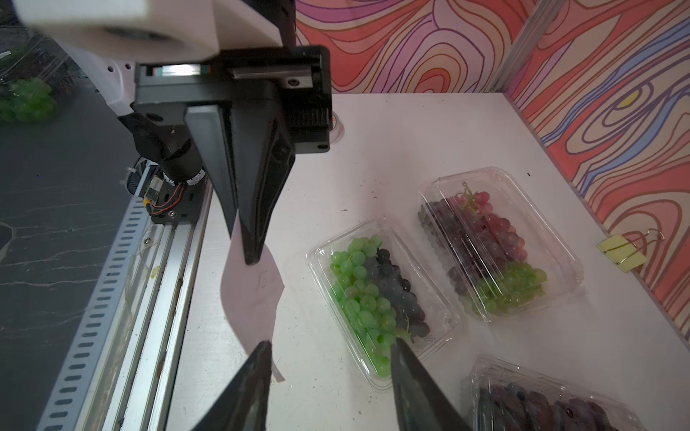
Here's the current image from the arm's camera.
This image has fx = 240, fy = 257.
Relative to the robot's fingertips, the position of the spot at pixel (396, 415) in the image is lower.
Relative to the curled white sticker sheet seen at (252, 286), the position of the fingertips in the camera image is lower.
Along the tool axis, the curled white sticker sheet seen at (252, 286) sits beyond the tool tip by 45 mm.
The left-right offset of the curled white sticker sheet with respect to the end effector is 47 mm to the left.
